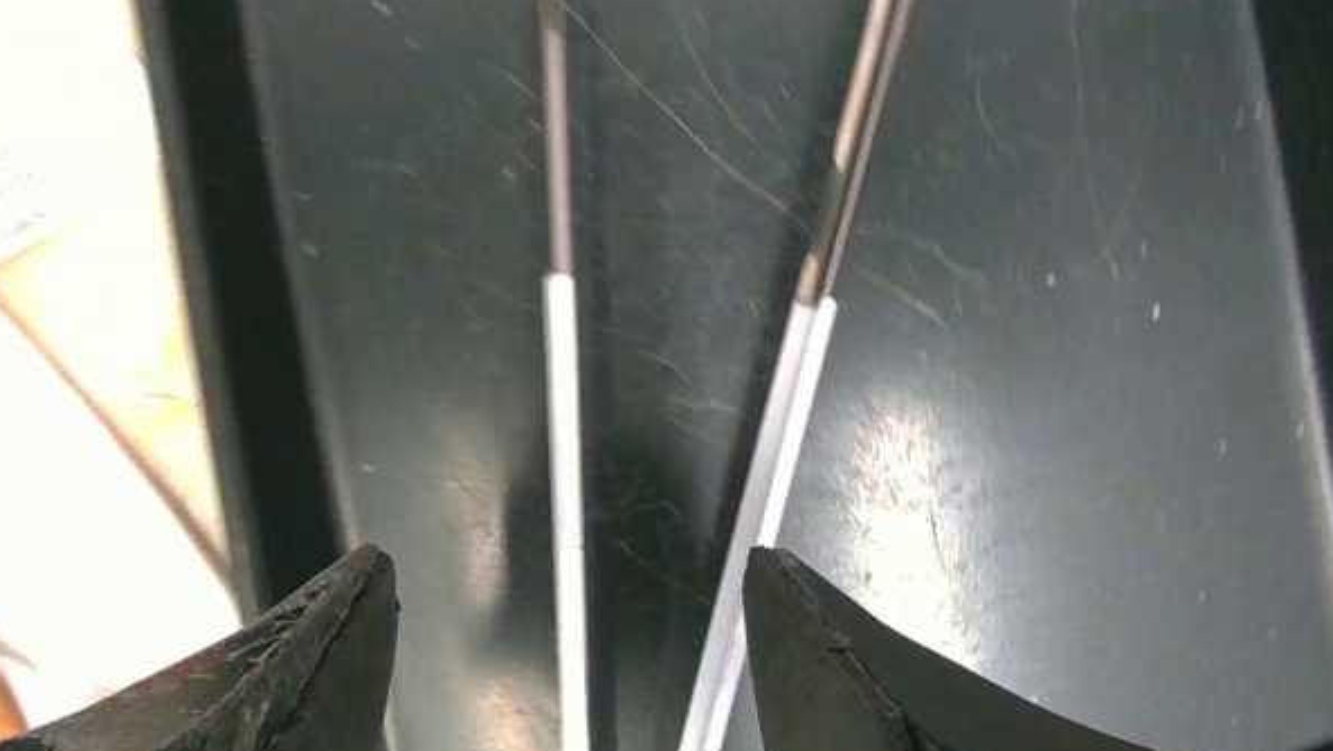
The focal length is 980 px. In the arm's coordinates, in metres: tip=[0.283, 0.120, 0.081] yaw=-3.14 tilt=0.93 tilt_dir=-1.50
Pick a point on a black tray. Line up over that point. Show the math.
Black tray: at (1147, 459)
Going straight down, the gripper lands at: (608, 541)
Error right in the picture ~ 0.114 m
Error up in the picture ~ 0.018 m
Picture right, in the arm's axes = (cos(yaw), sin(yaw)) = (cos(-3.14), sin(-3.14)) = (-1.000, -0.002)
Picture up, in the arm's axes = (-sin(yaw), cos(yaw)) = (0.002, -1.000)
Move = error right * picture right + error up * picture up = 0.114 * (-1.000, -0.002) + 0.018 * (0.002, -1.000) = (-0.114, -0.018) m
Target = tip + move = (0.283, 0.120) + (-0.114, -0.018) = (0.169, 0.102) m
Length of the move = sqrt((-0.114)**2 + (-0.018)**2) = 0.115 m
Already lined up (within 0.02 m)? 0.115 >= 0.02, so no
